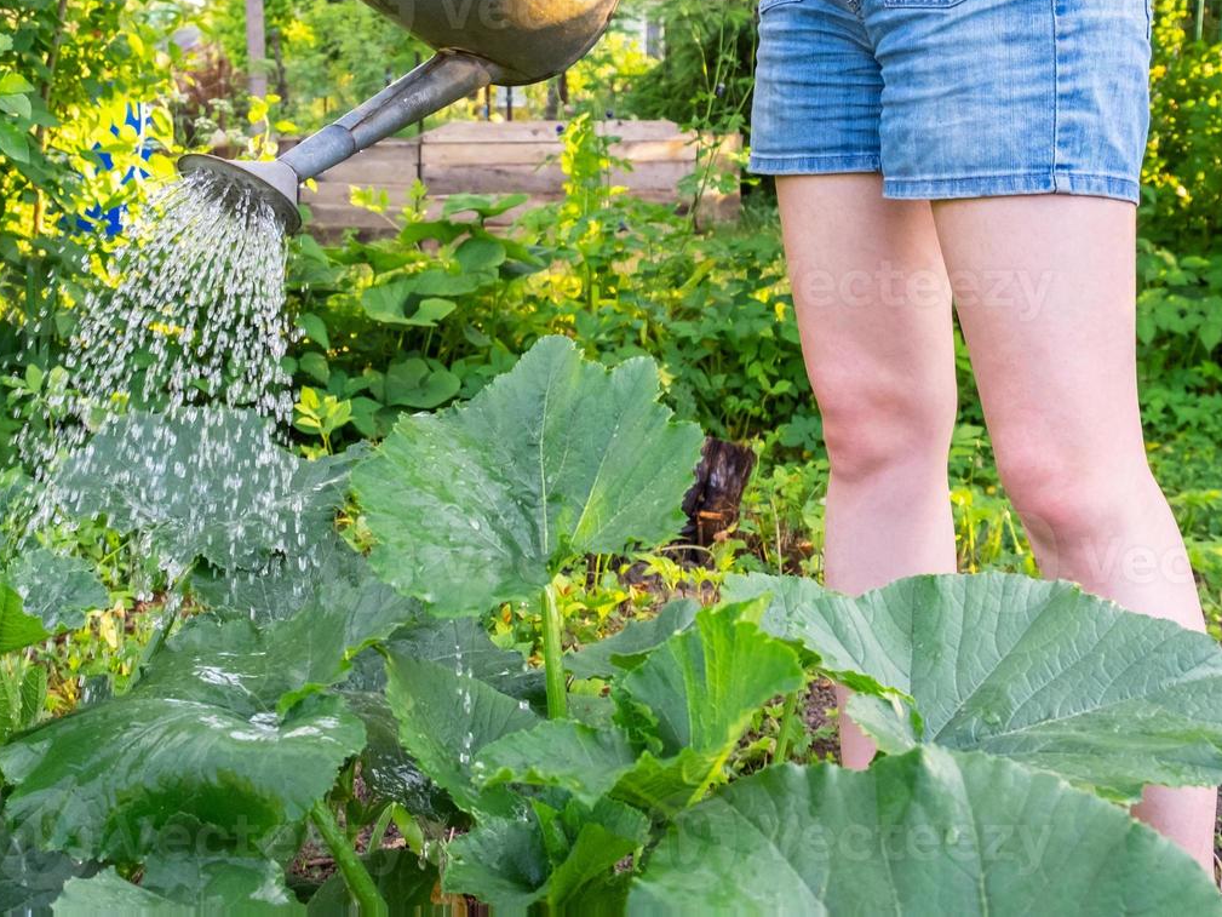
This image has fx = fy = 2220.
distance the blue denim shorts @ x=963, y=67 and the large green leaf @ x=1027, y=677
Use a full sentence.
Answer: The vector from the blue denim shorts @ x=963, y=67 to the large green leaf @ x=1027, y=677 has a length of 0.53 meters.
